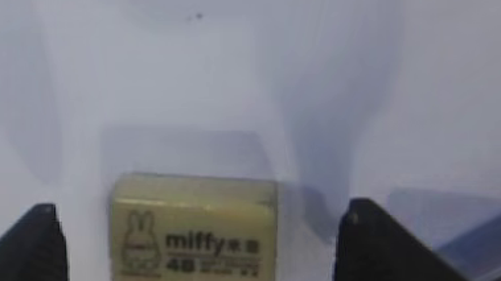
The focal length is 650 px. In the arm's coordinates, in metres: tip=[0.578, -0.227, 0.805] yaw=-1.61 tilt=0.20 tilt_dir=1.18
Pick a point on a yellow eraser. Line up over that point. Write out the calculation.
Yellow eraser: at (193, 236)
Spot straight below the gripper: (196, 217)
Gap right in the image ≈ -0.001 m
Gap up in the image ≈ -0.003 m
Image right, in the arm's axes = (cos(yaw), sin(yaw)) = (cos(-1.61), sin(-1.61)) = (-0.039, -0.999)
Image up, in the arm's axes = (-sin(yaw), cos(yaw)) = (0.999, -0.039)
Move = gap right · image right + gap up · image up = -0.001 · (-0.039, -0.999) + (-0.003) · (0.999, -0.039) = (-0.003, 0.001) m
New position = tip + move = (0.578, -0.227) + (-0.003, 0.001) = (0.575, -0.226) m
Length of the move = √((-0.003)² + 0.001²) = 0.003 m
Lined up to begin with (within 0.02 m)? 0.003 < 0.02, so yes
